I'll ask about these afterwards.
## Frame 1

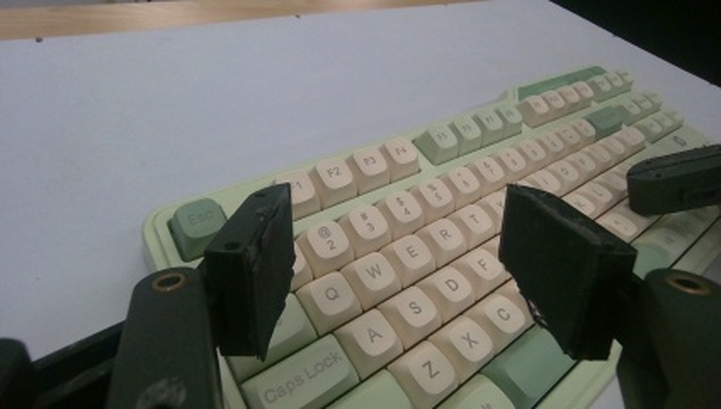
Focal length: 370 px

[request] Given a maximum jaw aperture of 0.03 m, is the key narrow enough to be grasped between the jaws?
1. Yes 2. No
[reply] 1
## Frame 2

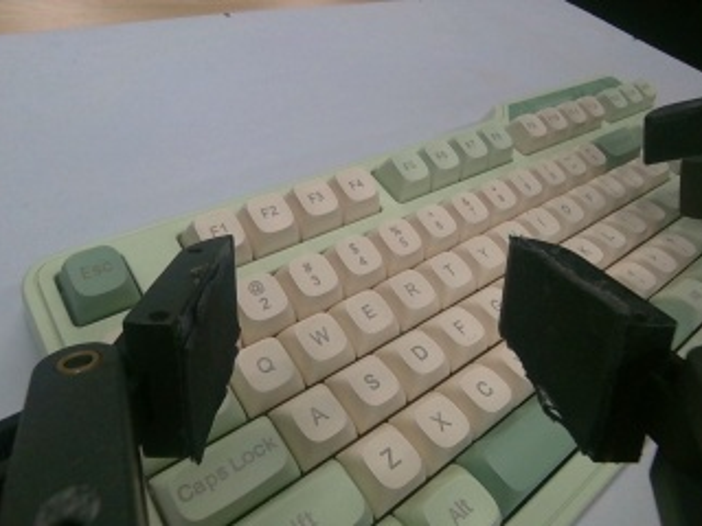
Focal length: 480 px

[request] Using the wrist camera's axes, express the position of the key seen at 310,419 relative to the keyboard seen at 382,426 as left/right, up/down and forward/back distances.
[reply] Left: 0.019 m; up: 0.004 m; back: 0.006 m.
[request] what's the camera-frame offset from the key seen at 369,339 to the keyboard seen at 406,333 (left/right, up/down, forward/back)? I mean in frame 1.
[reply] Right: 0.013 m; up: 0.000 m; forward: 0.006 m.
